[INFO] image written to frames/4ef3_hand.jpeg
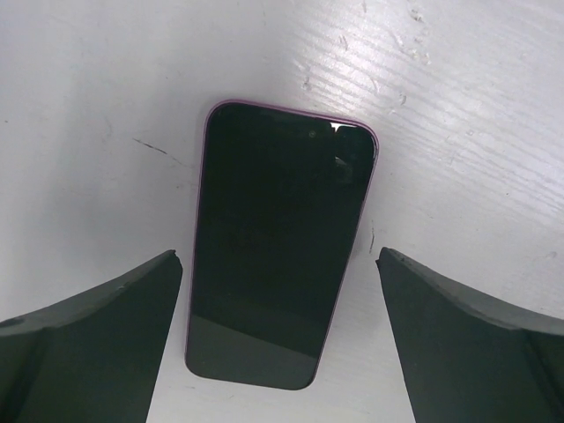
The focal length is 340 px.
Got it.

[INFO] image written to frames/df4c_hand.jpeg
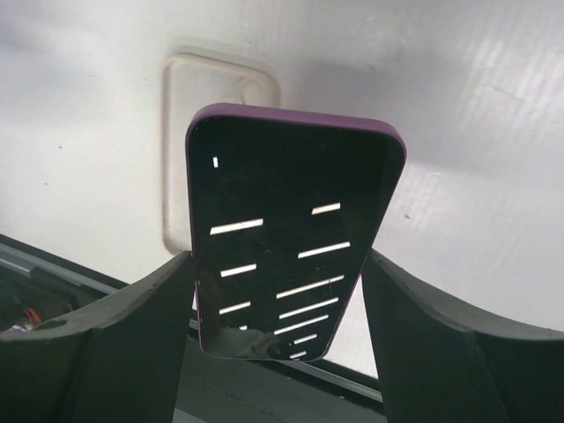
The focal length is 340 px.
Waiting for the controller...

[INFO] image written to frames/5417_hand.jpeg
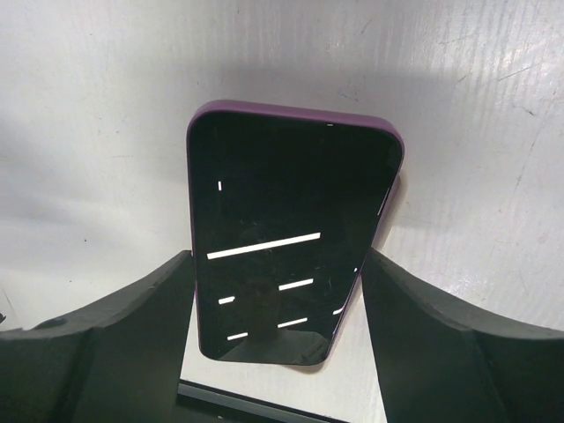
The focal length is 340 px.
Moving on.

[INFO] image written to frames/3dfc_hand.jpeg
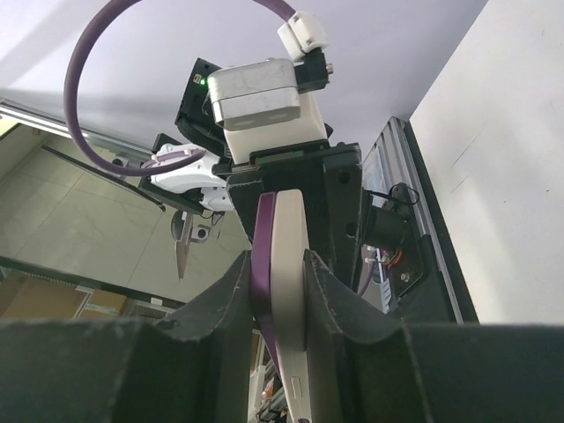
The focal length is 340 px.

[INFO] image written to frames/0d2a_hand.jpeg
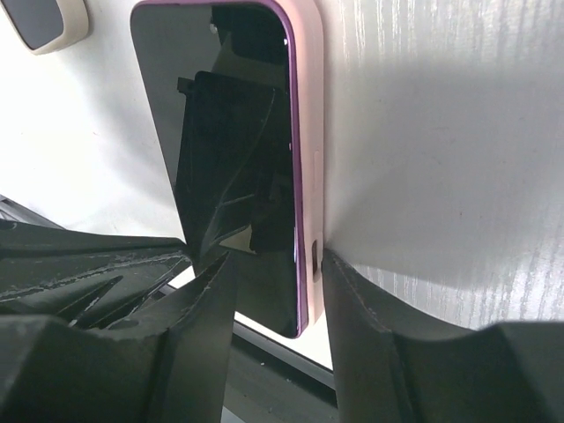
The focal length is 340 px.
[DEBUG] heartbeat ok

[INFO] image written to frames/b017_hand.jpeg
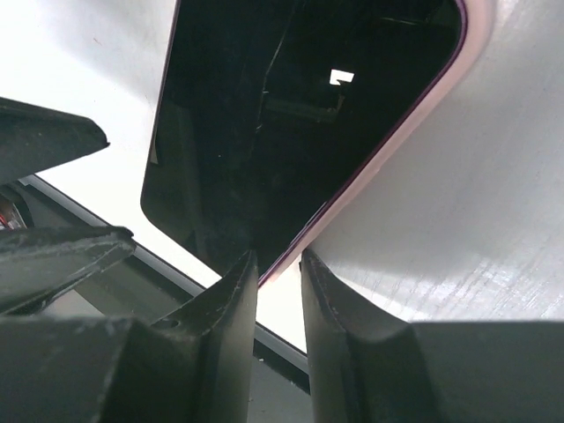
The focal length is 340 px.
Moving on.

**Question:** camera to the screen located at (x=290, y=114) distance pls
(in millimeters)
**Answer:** 100

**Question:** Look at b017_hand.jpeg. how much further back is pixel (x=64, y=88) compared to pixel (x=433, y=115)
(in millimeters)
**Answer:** 101

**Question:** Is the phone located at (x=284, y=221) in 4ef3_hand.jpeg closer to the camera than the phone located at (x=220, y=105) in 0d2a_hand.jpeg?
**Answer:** No

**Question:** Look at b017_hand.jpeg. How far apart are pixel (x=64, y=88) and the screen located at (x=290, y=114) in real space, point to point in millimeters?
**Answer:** 162

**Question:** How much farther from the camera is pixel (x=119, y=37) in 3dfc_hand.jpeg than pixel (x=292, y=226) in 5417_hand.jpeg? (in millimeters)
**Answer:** 537

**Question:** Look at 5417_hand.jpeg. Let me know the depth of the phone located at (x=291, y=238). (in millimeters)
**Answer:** 136

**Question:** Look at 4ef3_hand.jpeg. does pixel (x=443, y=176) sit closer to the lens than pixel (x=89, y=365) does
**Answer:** No

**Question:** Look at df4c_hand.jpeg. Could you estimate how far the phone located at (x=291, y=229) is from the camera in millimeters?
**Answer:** 132

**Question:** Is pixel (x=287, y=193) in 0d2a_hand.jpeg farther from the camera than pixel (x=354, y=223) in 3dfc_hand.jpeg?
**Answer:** No

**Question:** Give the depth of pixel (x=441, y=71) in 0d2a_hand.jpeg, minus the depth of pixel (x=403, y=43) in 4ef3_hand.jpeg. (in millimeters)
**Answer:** -50

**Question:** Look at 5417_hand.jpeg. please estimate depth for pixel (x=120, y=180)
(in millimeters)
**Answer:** 194

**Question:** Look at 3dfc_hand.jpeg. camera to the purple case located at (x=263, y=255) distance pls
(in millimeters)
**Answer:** 122

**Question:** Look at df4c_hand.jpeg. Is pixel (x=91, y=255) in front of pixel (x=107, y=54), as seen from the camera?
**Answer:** No

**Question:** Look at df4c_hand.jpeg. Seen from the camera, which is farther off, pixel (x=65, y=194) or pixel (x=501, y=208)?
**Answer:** pixel (x=65, y=194)

